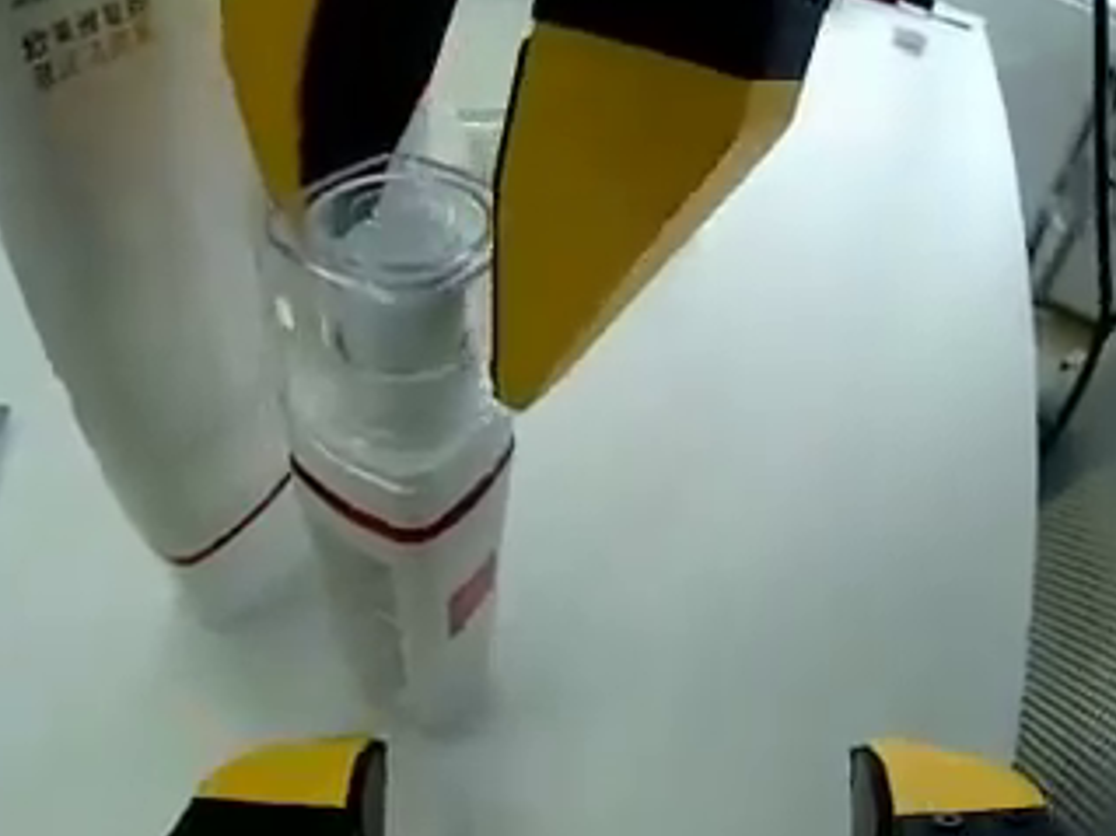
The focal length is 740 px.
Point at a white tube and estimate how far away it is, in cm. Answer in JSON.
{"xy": [110, 145], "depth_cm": 8.4}
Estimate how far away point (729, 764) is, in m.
0.160
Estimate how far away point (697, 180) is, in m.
0.061
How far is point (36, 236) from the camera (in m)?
0.082
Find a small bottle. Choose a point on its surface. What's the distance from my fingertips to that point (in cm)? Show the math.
Where the fingertips would meet: at (604, 701), depth ≈ 12.4 cm
Small bottle: at (400, 431), depth ≈ 9.2 cm
Ahead = object depth - fingertip depth = 9.2 - 12.4 = -3.2 cm
Right of the fingertips ≈ -2.5 cm
Down from the fingertips ≈ -4.8 cm
Straight-line distance = sqrt(ahead^2 + right^2 + down^2) = sqrt((-3.2)^2 + (-2.5)^2 + (-4.8)^2) = 6.3 cm
